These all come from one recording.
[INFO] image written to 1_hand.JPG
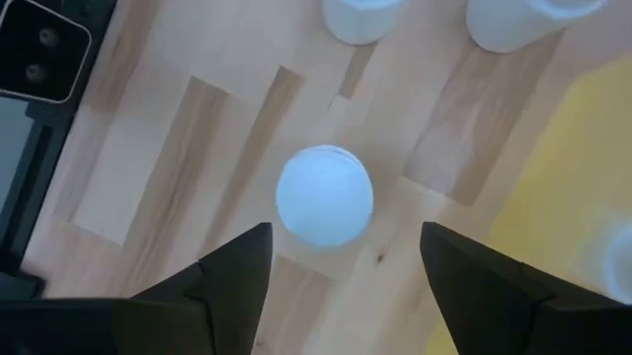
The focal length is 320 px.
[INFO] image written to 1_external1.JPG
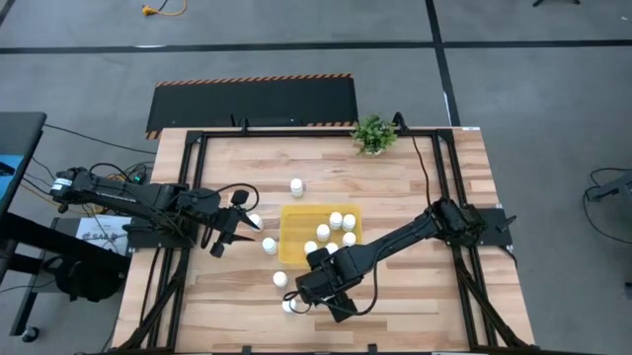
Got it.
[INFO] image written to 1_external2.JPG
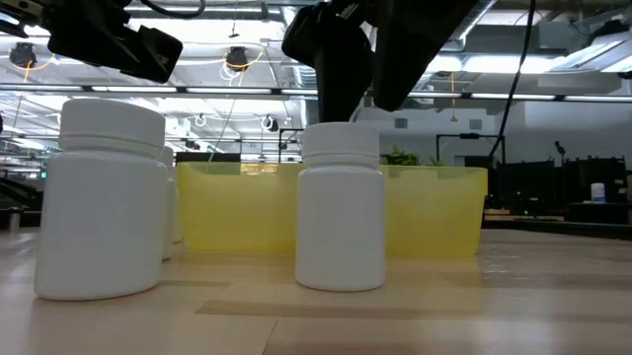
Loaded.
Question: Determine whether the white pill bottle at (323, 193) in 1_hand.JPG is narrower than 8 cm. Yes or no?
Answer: Yes

